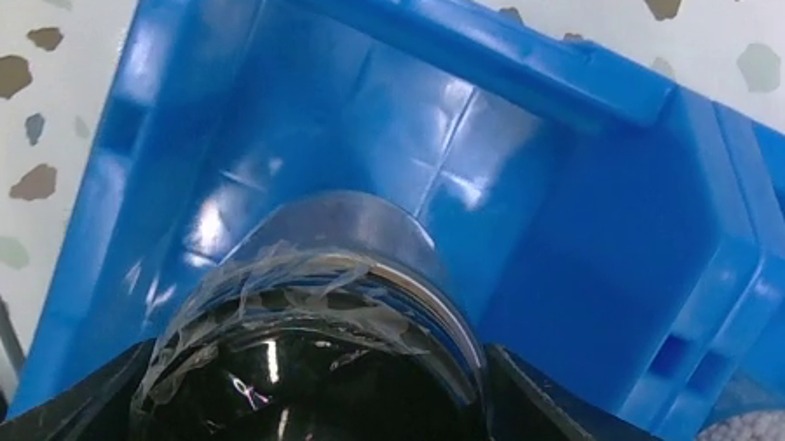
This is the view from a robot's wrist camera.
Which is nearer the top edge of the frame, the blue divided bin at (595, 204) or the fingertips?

The blue divided bin at (595, 204).

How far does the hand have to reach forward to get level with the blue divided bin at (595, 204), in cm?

7.7 centimetres.

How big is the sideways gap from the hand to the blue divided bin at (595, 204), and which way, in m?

Right: 0.087 metres.

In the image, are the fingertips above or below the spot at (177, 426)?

Above.

